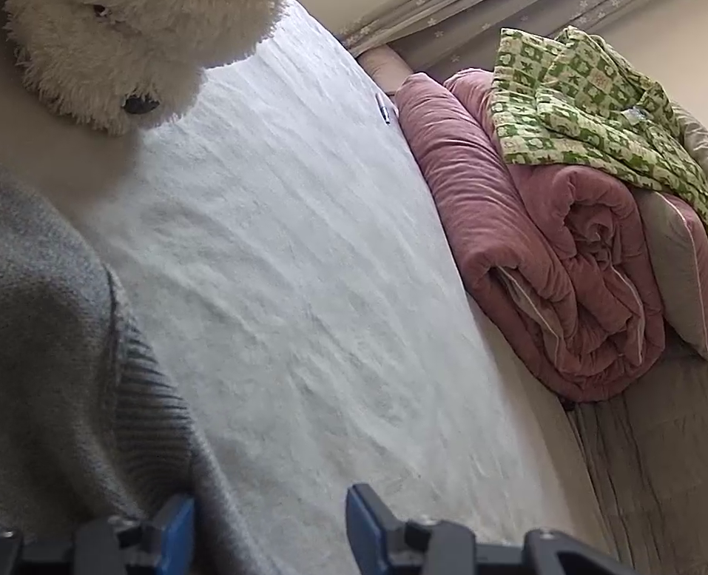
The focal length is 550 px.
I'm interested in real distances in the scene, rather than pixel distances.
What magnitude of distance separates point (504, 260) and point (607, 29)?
1.949 meters

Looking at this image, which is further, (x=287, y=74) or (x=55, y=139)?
(x=287, y=74)

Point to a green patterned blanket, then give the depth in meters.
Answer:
(598, 111), 0.909 meters

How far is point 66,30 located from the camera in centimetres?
18.7

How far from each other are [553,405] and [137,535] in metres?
0.931

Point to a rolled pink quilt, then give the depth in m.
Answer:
(574,258), 0.816 m

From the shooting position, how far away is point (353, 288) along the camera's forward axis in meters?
0.381

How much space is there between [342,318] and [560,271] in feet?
1.840

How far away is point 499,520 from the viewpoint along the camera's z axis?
0.401 metres

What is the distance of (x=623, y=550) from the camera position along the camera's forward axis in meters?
0.766

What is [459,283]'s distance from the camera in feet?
2.404

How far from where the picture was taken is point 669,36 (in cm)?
187.9

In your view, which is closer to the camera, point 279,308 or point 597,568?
point 597,568

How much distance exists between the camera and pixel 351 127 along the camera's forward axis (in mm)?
701

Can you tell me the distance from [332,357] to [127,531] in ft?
0.693

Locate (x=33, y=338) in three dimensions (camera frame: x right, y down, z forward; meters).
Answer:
(-0.071, 0.010, 0.108)

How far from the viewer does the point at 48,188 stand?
177 millimetres

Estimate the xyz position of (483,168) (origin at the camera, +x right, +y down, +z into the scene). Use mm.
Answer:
(211, -194, 865)

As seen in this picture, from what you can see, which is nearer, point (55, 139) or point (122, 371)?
point (122, 371)
